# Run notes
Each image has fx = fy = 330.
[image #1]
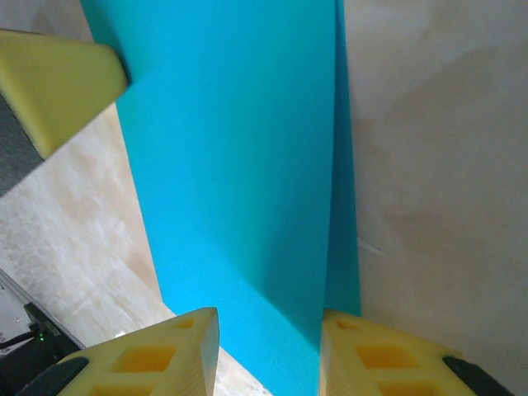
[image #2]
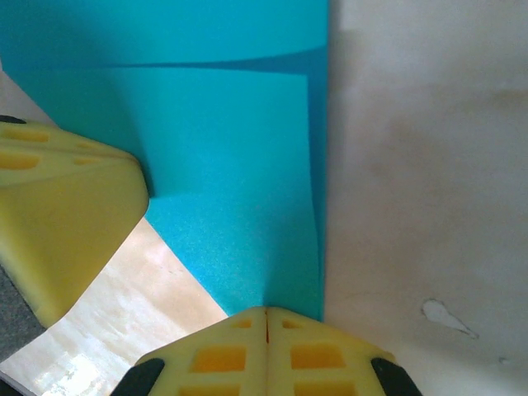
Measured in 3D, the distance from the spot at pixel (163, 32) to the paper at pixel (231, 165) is 1.2 inches.
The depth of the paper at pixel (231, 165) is 2.9 inches.
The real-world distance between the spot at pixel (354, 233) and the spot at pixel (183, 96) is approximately 1.9 inches.
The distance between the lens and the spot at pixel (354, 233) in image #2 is 2.7 inches.
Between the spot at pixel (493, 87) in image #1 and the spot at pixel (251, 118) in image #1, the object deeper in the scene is the spot at pixel (251, 118) in image #1.
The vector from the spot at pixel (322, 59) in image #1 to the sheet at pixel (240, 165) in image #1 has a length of 1.6 inches.
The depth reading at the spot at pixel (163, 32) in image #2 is 2.7 inches.
